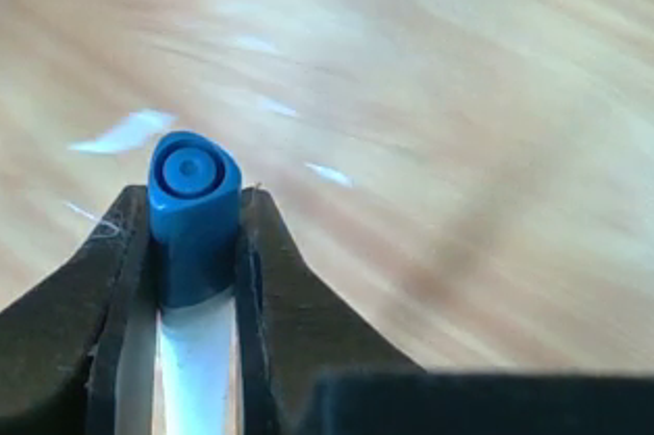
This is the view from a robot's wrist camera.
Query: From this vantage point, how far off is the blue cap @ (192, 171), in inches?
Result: Its depth is about 4.6 in.
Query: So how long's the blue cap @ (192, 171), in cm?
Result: It measures roughly 2.3 cm.
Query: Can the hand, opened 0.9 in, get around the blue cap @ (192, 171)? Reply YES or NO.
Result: YES.
